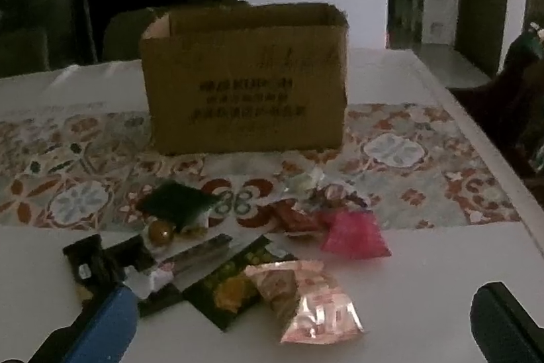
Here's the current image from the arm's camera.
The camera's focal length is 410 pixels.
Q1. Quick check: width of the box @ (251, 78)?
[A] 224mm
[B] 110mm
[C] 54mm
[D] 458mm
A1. [A] 224mm

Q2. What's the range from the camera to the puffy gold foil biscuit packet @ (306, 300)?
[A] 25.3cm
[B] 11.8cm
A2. [A] 25.3cm

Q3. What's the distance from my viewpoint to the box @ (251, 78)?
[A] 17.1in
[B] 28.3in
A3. [A] 17.1in

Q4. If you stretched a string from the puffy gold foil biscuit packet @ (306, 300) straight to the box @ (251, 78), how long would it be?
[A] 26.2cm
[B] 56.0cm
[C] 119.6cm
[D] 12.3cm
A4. [A] 26.2cm

